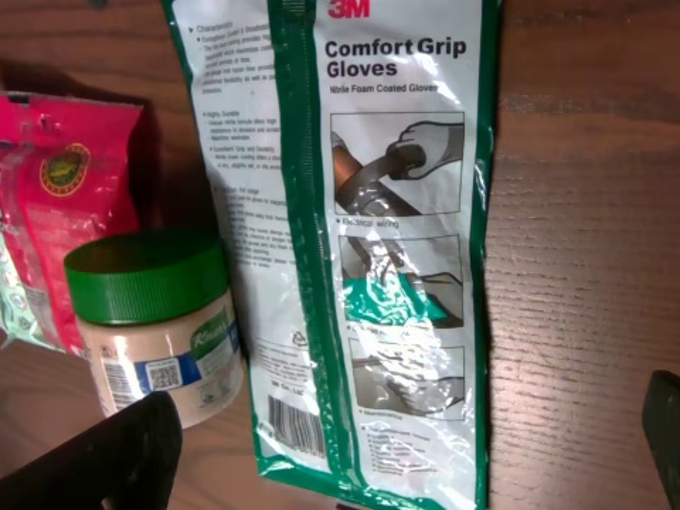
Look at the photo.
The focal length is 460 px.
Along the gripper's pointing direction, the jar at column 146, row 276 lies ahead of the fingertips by 9 centimetres.
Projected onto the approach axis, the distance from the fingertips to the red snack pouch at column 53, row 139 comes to 16 centimetres.
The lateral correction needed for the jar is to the left.
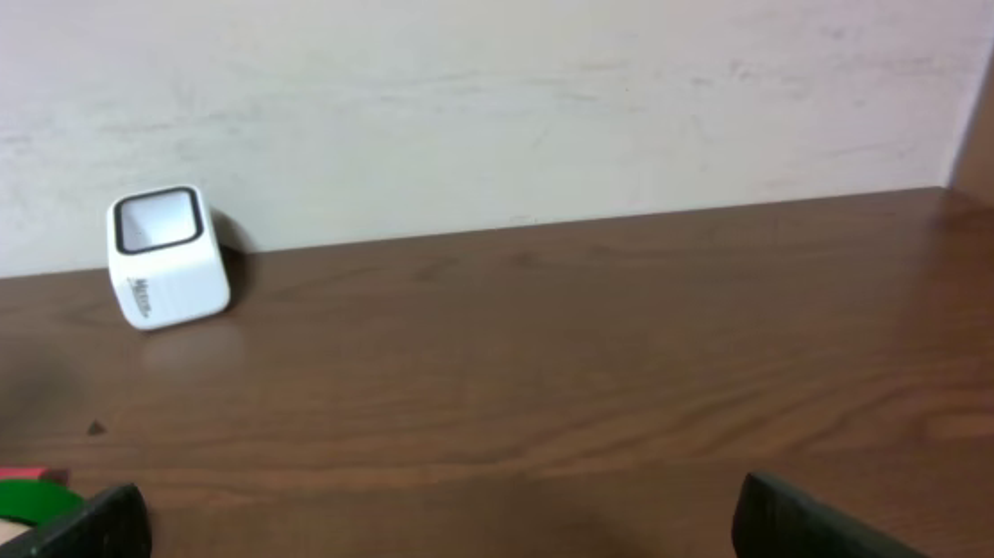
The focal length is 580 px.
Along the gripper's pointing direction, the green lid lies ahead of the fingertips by 12 centimetres.
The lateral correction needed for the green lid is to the left.
